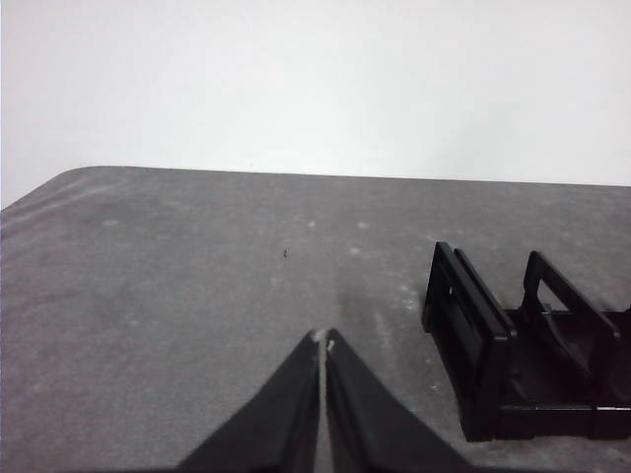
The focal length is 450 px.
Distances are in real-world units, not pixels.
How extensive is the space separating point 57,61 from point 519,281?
708 millimetres

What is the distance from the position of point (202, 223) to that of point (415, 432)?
1.653 ft

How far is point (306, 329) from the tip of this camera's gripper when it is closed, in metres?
0.25

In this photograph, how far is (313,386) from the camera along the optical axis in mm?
98

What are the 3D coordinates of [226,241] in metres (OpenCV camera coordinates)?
(-0.109, 0.006, 0.504)

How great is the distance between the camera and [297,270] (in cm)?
45.3

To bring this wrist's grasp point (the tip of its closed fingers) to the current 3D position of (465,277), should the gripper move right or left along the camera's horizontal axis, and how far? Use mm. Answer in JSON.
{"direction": "right", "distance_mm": 94}

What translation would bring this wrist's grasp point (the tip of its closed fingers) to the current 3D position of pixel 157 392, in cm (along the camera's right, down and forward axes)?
(-11.1, 7.4, 17.6)

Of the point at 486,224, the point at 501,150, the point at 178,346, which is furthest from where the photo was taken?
the point at 501,150

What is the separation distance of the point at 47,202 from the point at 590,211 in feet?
2.44

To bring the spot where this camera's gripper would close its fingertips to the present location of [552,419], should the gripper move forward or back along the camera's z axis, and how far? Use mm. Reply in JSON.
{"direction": "forward", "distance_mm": 152}

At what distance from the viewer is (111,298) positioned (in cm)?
39.4

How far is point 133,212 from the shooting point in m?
0.57

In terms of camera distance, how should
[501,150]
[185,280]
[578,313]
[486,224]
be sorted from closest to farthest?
[578,313]
[185,280]
[486,224]
[501,150]

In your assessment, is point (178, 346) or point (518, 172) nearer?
point (178, 346)

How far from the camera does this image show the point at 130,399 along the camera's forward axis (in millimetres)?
292

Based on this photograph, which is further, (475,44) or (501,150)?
(501,150)

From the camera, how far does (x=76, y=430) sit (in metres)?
0.27

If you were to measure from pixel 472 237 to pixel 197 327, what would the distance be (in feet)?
1.14

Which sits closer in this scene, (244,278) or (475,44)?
(244,278)

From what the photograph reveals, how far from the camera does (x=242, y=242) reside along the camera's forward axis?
0.50m

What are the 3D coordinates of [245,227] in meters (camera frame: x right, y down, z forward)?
(-0.095, -0.012, 0.542)

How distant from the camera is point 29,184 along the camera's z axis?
0.75m

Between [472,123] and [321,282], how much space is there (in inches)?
17.08

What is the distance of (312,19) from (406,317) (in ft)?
1.56

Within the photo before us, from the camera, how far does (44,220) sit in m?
0.54

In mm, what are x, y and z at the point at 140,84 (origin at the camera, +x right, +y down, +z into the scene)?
(-280, -235, 690)
